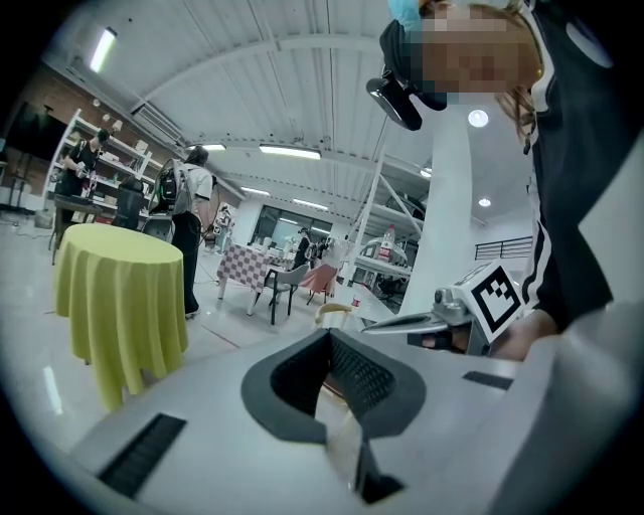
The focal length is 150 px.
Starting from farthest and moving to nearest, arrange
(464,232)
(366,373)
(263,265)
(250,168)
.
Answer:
(250,168) > (263,265) > (464,232) > (366,373)

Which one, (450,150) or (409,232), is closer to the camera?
(450,150)

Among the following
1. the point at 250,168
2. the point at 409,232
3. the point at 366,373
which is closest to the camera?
the point at 366,373

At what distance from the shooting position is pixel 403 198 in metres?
1.158

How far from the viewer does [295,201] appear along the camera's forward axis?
4.732 meters

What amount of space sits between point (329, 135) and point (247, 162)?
2825 mm

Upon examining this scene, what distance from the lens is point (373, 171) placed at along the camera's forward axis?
98.02 inches

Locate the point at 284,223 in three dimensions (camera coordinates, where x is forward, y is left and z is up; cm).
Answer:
(477.6, 133.3, 101.5)

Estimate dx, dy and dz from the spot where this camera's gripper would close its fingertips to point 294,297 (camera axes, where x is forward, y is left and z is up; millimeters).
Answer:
(2876, 638, -812)

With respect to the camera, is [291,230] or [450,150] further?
[291,230]

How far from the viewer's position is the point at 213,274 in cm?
250.9

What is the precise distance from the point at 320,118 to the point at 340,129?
356 millimetres

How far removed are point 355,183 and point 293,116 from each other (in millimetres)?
2103

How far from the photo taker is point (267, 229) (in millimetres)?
4795

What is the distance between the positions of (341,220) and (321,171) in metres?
1.765

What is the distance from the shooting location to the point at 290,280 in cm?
172.4

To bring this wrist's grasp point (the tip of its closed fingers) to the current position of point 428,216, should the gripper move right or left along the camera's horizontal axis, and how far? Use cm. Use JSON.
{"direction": "right", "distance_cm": 75.7}

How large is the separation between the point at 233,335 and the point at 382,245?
5.009 ft

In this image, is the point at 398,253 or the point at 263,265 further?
the point at 263,265

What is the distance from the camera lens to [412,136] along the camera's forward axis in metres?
1.634

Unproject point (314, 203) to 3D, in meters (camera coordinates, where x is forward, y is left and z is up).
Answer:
(4.608, 0.339, 1.614)

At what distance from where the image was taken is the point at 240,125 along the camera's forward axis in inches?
86.39

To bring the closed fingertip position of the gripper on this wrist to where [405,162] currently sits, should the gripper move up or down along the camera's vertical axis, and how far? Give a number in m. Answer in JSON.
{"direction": "up", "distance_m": 0.854}

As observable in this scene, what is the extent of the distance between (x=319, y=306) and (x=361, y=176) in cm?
295.1

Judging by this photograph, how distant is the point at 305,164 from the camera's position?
3262 millimetres

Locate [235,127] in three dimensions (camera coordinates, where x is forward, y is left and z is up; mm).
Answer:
(2248, 1802, 2584)

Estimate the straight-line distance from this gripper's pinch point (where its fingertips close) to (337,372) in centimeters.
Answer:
3.5
